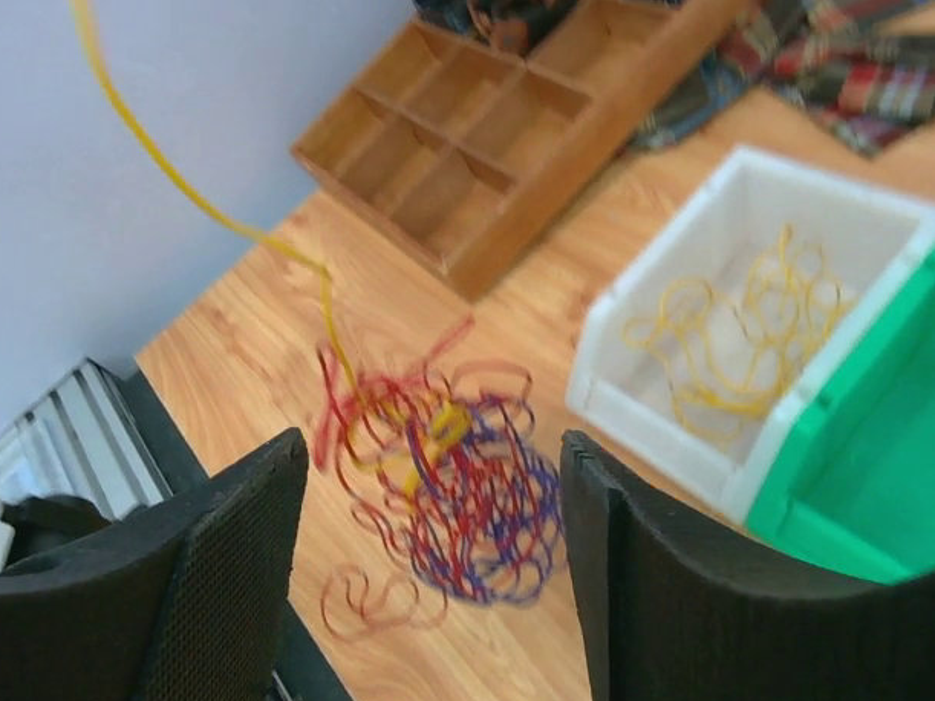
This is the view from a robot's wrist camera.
Left or right: which way does the wooden divider tray at column 464, row 136 travel to reach the white bin at column 874, row 227 in this shot? Answer: right
Is the white bin at column 874, row 227 broader than 30 cm? Yes or no? Answer: No
To reach the wooden divider tray at column 464, row 136, which is stationary, would the white bin at column 874, row 227 move closer to the camera or farther from the camera? Answer: farther
